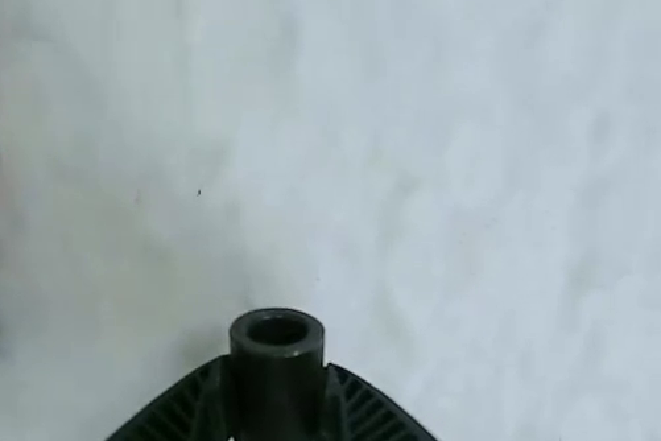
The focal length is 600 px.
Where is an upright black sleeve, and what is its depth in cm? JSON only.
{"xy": [275, 398], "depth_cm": 11.7}
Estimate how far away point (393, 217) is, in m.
0.137
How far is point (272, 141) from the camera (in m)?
0.133
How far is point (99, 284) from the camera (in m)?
0.141
